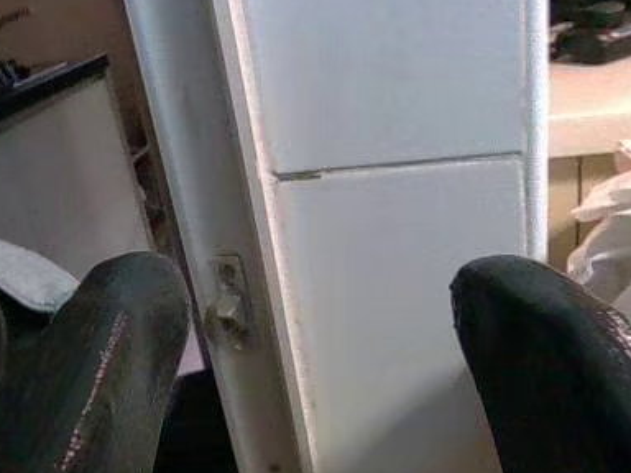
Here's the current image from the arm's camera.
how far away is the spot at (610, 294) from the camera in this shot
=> Close to 0.295 m.
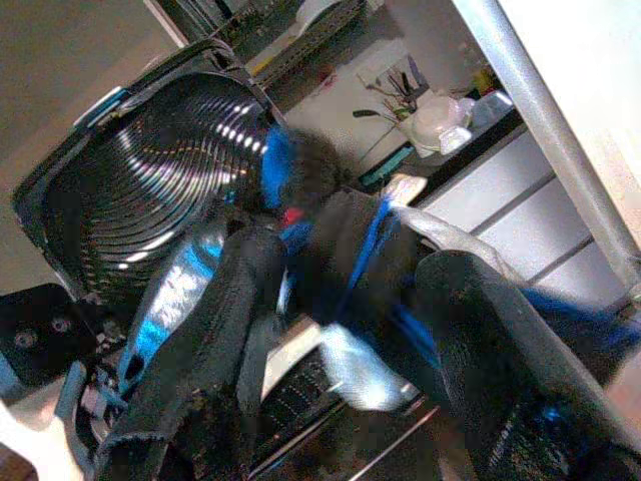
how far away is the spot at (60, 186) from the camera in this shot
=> Close to 0.706 m.
